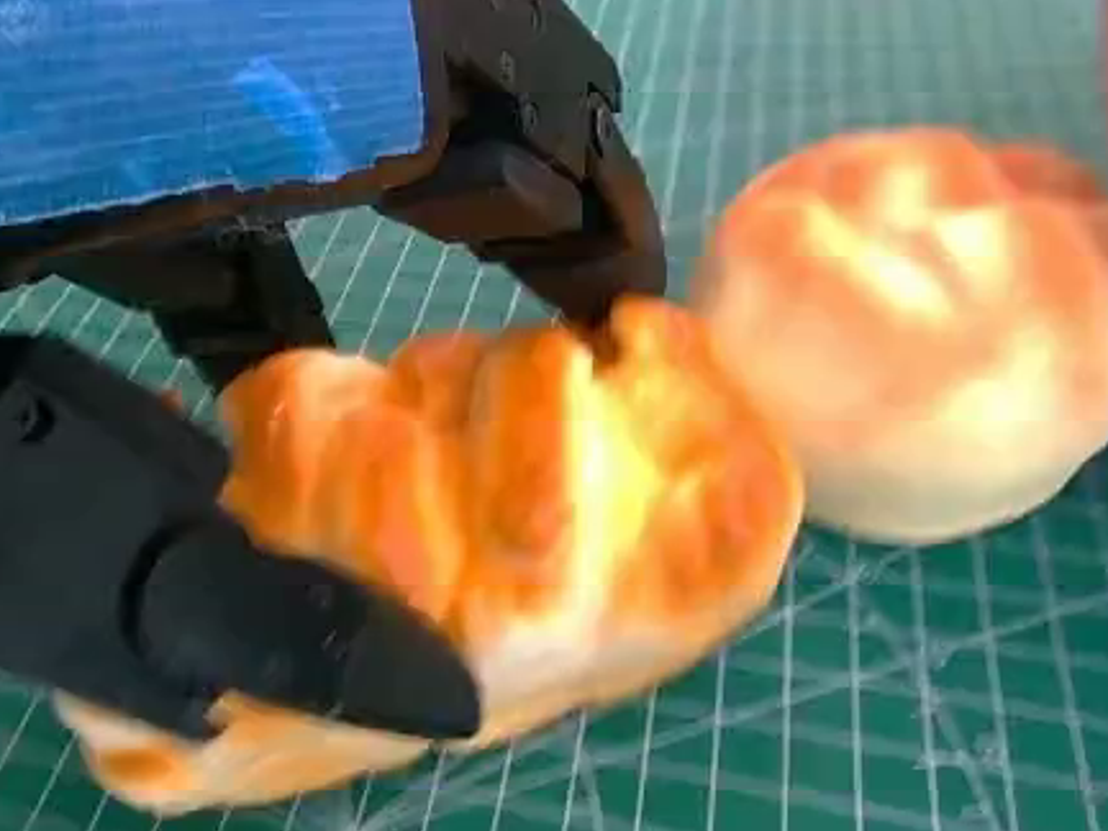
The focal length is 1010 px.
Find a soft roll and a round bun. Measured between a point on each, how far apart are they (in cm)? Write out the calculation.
Soft roll: pixel (473, 532), depth ≈ 12.7 cm
Round bun: pixel (934, 327), depth ≈ 14.2 cm
Difference in the image plane ≈ 7.1 cm
Depth difference = 14.2 - 12.7 = 1.5 cm
Straight-line distance = √(difference in the image plane² + depth difference²) = √(7.1² + 1.5²) = 7.3 cm
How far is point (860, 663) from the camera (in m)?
0.150
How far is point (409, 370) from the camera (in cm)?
14.2
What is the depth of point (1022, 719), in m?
0.141
